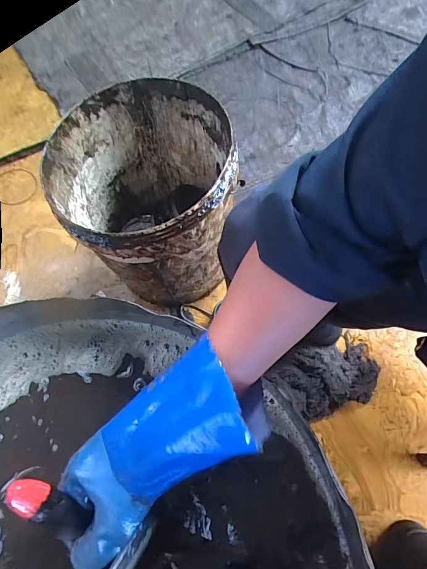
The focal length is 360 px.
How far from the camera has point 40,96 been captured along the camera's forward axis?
104.6 cm

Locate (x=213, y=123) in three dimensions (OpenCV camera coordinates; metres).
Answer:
(-0.001, -0.278, 0.623)

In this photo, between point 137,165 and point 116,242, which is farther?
point 137,165

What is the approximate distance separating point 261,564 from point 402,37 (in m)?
1.061

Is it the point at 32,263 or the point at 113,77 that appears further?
the point at 113,77

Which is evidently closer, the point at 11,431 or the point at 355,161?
the point at 355,161

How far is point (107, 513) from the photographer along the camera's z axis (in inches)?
10.61

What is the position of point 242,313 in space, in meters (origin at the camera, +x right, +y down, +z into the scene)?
(0.022, 0.022, 0.273)

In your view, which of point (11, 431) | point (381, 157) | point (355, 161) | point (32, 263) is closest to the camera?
point (381, 157)

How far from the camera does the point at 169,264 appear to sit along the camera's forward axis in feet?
1.985

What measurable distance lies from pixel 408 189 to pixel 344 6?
3.009ft

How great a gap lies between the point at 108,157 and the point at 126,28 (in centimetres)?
69.6

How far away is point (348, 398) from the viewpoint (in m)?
0.672

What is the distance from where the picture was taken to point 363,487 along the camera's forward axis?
629 millimetres

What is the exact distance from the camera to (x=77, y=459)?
29.1 cm

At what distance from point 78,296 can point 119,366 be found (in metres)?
0.410

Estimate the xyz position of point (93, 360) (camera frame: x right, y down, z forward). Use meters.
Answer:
(-0.147, 0.093, 0.442)

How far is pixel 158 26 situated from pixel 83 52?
0.242 metres

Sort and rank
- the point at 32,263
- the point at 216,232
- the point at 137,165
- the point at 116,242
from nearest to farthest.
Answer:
1. the point at 116,242
2. the point at 216,232
3. the point at 137,165
4. the point at 32,263

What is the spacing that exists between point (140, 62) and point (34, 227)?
1.852 feet

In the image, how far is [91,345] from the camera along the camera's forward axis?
1.482 feet

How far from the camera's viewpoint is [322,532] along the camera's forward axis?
36.5cm

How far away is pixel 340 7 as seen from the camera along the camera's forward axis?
2.818 ft
